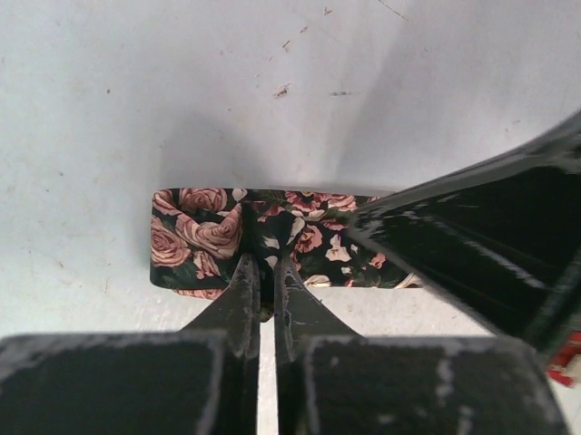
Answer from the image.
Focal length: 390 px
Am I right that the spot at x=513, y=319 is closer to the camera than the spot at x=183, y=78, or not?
Yes
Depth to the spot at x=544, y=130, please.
The spot at x=544, y=130 sits about 25.5 centimeters away.
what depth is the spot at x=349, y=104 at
I'd say 19.5 centimeters.
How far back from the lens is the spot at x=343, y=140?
19.7 centimeters from the camera.
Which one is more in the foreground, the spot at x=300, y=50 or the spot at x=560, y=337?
The spot at x=560, y=337 is nearer.
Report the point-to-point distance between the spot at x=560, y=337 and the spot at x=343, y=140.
Around 12.1 centimeters, point to point.
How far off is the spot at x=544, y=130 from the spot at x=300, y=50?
It comes to 17.6 centimeters.
